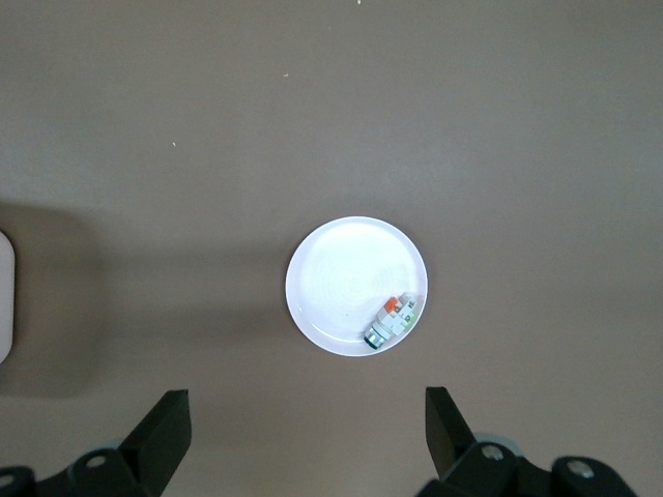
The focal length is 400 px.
| the pale plate at column 355, row 263 left or right of hand | right |
| the pale plate at column 355, row 263 distance along gripper axis | 36.9 cm |
